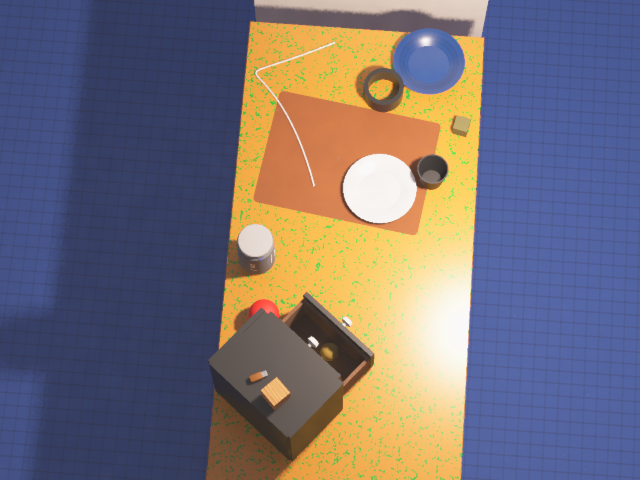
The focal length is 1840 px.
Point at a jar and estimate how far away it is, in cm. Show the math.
Pixel: (256, 249)
Edges: (237, 249), (274, 249)
Size in the image = 274 - 237 = 37 px
Physical size ≈ 8.6 cm
Depth = focal length * physical size / size in the image = 1840 * 8.6 / 37 = 427.7 cm
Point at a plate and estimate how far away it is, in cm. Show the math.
Pixel: (379, 188)
Edges: (343, 188), (415, 188)
Size in the image = 415 - 343 = 72 px
Physical size ≈ 17.4 cm
Depth = focal length * physical size / size in the image = 1840 * 17.4 / 72 = 444.7 cm
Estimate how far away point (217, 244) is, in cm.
509.0
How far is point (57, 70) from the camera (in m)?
5.253
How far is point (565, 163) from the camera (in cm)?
516.1
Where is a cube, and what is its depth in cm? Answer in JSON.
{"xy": [275, 393], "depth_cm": 397.5}
